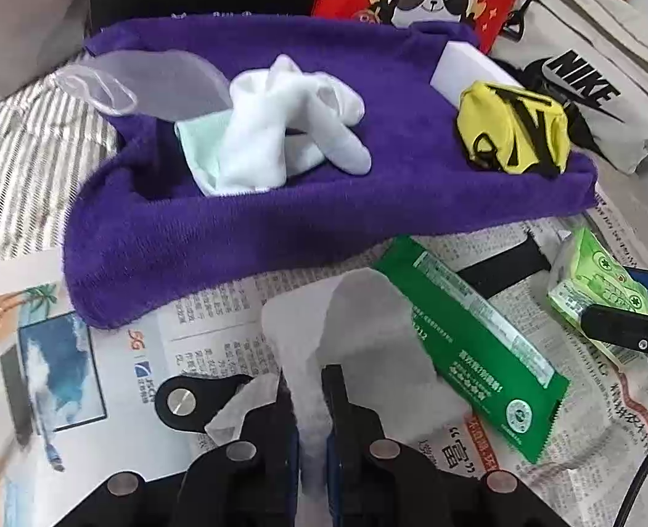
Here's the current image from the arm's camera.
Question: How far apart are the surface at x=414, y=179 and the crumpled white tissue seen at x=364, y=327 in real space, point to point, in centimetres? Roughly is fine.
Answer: 8 cm.

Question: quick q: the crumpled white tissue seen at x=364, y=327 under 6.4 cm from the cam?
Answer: Nope.

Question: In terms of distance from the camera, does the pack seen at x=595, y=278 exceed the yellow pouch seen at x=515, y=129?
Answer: Nope.

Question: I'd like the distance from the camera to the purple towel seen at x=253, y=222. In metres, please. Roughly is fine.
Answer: 0.15 m.

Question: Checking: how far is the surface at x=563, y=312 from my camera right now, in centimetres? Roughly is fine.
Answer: 17 cm.

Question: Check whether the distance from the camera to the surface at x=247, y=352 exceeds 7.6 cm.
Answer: Yep.

